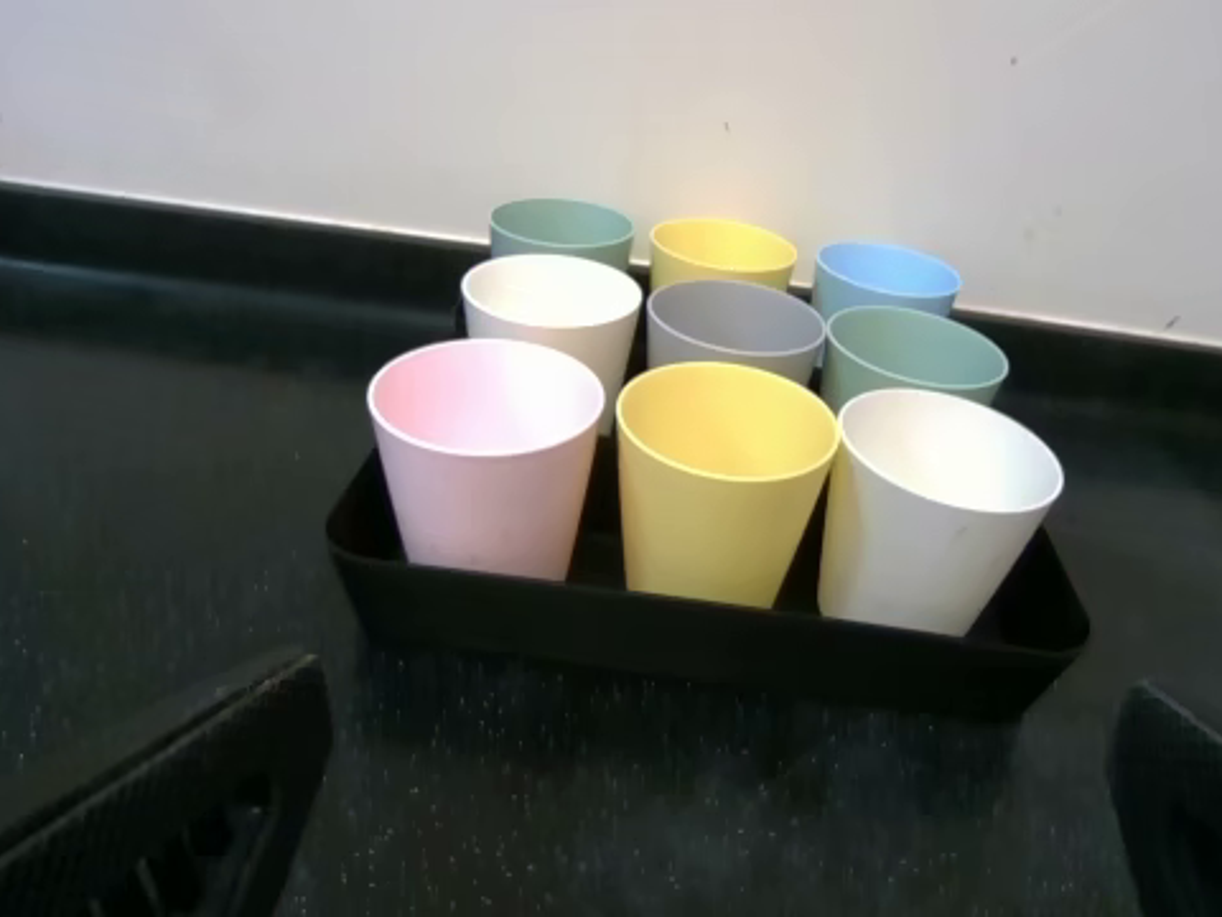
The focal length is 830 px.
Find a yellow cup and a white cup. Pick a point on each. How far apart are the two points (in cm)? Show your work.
Yellow cup: pixel (726, 436), depth ≈ 31.7 cm
White cup: pixel (945, 475), depth ≈ 31.2 cm
Gap in the image plane ≈ 8.4 cm
Depth gap = 31.7 - 31.2 = 0.5 cm
Distance = √(gap in the image plane² + depth gap²) = √(8.4² + 0.5²) = 8.4 cm
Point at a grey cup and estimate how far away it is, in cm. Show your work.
Pixel: (721, 319)
Edge pixels: (651, 318), (822, 338)
Apparent span = √((822 - 651)² + (338 - 318)²) = 172 px
Actual span ≈ 7.7 cm
Depth = focal length · actual span / apparent span = 830 · 7.7 / 172 = 37.2 cm
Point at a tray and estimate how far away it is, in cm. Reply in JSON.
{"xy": [584, 622], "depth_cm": 27.8}
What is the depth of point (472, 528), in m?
0.264
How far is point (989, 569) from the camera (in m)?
0.276
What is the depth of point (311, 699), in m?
0.094
